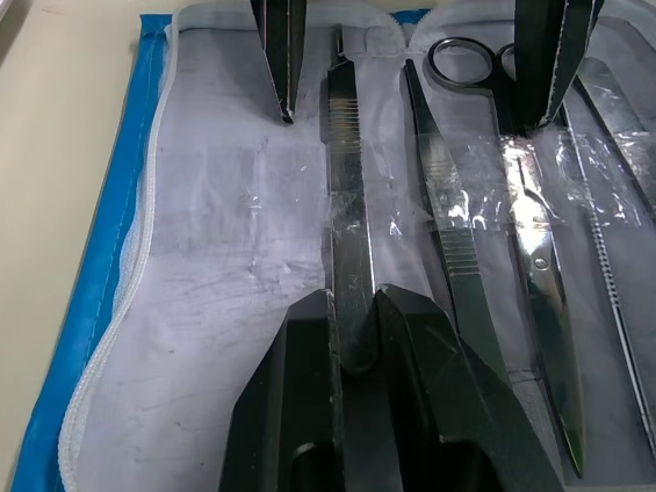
| the instruments @ (x=462, y=210) depth from viewpoint | 120 millimeters |
| the point at (x=170, y=102) or the point at (x=78, y=245) nearer camera | the point at (x=78, y=245) |
| the point at (x=120, y=266) depth (from camera) | 113 millimeters |
| camera distance difference the point at (x=595, y=113) vs the point at (x=433, y=262) | 26 millimeters |
| the point at (x=388, y=164) vs the point at (x=66, y=482) farther | the point at (x=388, y=164) |
| true distance the point at (x=120, y=266) to the instruments @ (x=462, y=210) | 88 millimeters |
